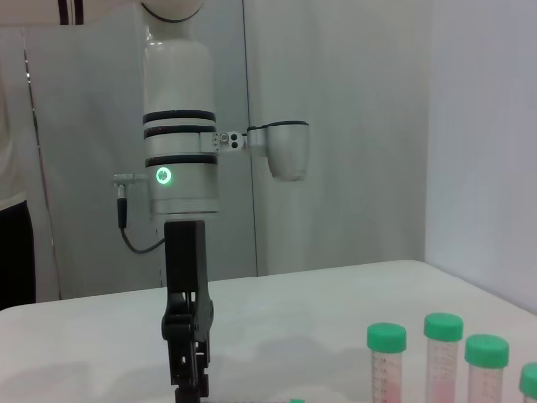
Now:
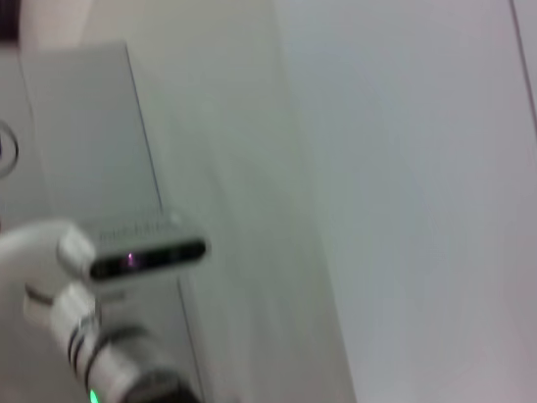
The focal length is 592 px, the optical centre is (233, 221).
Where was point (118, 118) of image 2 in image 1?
out of view
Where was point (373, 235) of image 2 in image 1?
[488, 76]
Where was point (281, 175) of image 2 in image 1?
[388, 9]
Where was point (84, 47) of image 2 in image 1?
out of view
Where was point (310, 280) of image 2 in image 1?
[393, 129]
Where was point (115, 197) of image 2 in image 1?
[199, 20]
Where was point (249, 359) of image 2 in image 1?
[309, 202]
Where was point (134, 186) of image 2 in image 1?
[220, 11]
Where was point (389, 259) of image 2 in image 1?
[499, 103]
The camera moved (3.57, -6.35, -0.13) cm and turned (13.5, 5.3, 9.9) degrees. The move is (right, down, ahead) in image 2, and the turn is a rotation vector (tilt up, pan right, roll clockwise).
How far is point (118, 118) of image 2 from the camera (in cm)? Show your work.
Same point in image 1: out of view, so can't triangulate
Depth by eye ≈ 210.2 cm
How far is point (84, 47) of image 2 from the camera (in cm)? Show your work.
Same point in image 1: out of view, so can't triangulate
Depth by eye ≈ 210.6 cm
